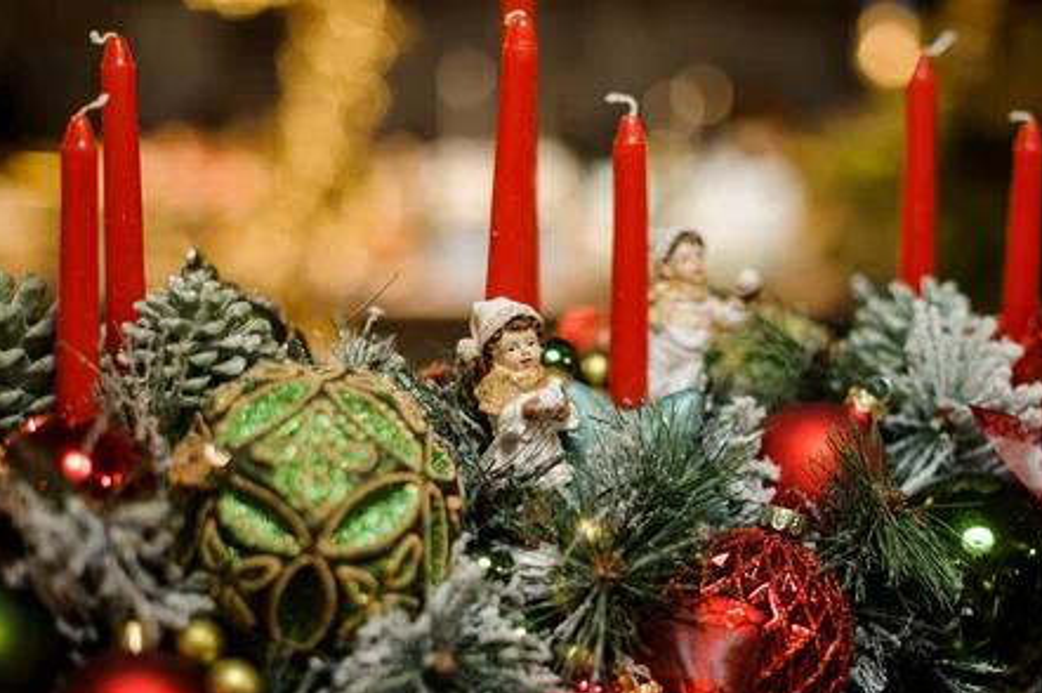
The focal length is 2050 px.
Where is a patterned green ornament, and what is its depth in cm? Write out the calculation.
Position in the image: (317, 500)
Endpoints: (215, 394), (416, 606)
Size in the image = sqrt((416 - 215)**2 + (606 - 394)**2) = 292 px
True size ~ 11.1 cm
Distance from the camera = focal length * true size / size in the image = 2050 * 11.1 / 292 = 77.9 cm
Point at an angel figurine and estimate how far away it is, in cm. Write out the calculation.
Position in the image: (519, 392)
Endpoints: (493, 300), (545, 484)
Size in the image = sqrt((545 - 493)**2 + (484 - 300)**2) = 191 px
True size ~ 8.2 cm
Distance from the camera = focal length * true size / size in the image = 2050 * 8.2 / 191 = 88.0 cm
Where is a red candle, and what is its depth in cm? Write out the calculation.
Position in the image: (121, 187)
Endpoints: (114, 357), (116, 34)
Size in the image = sqrt((116 - 114)**2 + (357 - 34)**2) = 323 px
True size ~ 13.4 cm
Distance from the camera = focal length * true size / size in the image = 2050 * 13.4 / 323 = 85.0 cm
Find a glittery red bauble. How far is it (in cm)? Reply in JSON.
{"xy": [786, 628], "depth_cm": 84.1}
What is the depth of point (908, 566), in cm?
88.0
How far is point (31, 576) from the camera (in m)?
0.73
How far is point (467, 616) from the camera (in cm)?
77.8
